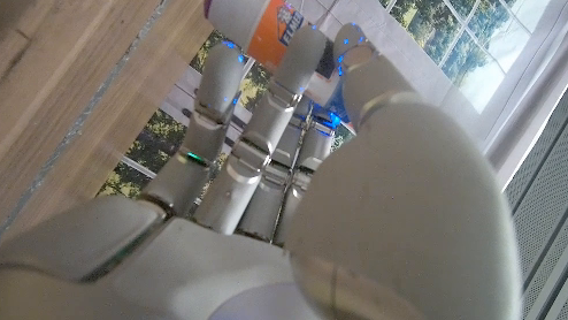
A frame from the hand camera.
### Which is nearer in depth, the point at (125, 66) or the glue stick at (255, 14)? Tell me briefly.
The glue stick at (255, 14) is closest.

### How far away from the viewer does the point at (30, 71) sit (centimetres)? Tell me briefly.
17.9 cm or so.

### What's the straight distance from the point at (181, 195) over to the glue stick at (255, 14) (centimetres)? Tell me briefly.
About 7.8 cm apart.

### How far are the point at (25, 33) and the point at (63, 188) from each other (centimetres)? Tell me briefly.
roughly 25.6 cm

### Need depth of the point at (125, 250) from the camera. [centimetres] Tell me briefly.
6.2 cm.

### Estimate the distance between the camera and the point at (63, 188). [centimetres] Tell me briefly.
It's 35.1 cm away.

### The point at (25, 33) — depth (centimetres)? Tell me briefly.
It's about 15.9 cm away.

